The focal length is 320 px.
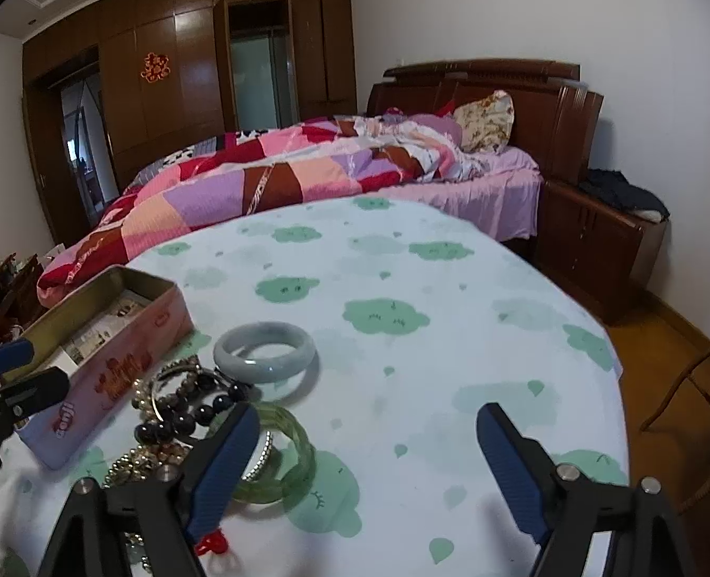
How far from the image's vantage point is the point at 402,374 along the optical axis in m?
0.206

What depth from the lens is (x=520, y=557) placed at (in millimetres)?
93

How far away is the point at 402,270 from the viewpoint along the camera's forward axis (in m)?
0.313

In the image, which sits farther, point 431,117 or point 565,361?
point 431,117

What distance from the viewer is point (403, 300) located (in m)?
0.273

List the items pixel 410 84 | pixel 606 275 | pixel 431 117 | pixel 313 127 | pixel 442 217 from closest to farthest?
1. pixel 442 217
2. pixel 606 275
3. pixel 313 127
4. pixel 431 117
5. pixel 410 84

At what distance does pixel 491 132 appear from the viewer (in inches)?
50.90

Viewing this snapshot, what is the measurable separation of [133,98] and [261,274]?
3.244 metres

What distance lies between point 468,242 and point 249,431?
31.3cm

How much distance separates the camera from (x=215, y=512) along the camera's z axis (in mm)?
63

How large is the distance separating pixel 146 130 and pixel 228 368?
3307mm

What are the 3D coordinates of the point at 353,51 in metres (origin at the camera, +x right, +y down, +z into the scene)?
(-0.040, -2.598, 2.816)

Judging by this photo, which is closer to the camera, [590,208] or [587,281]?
[590,208]

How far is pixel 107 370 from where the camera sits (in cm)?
18.7

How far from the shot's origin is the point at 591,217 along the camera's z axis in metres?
0.994

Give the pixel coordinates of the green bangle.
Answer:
(275, 462)

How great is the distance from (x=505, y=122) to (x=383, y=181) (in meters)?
0.807

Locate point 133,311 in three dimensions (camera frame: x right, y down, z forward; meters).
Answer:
(-0.244, 0.019, 0.295)
